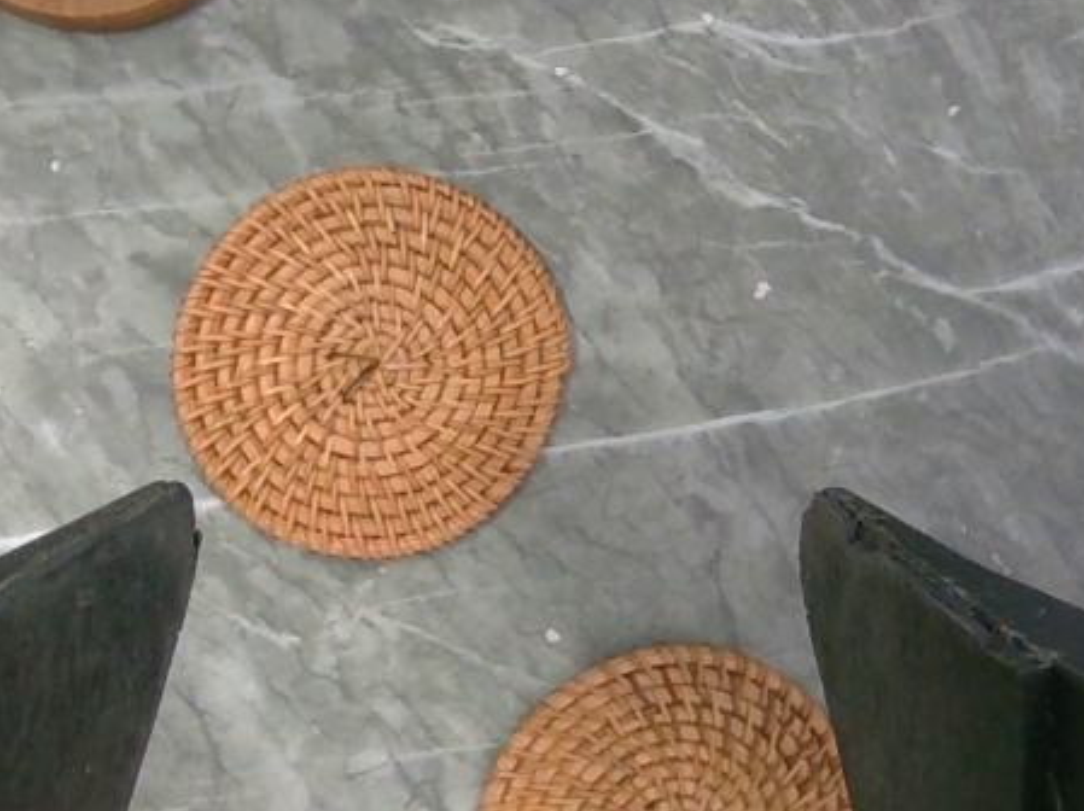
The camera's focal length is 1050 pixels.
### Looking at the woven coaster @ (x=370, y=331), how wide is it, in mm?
The estimated width of the woven coaster @ (x=370, y=331) is 96 millimetres.

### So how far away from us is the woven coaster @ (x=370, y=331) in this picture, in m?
The estimated depth of the woven coaster @ (x=370, y=331) from the camera is 0.265 metres.

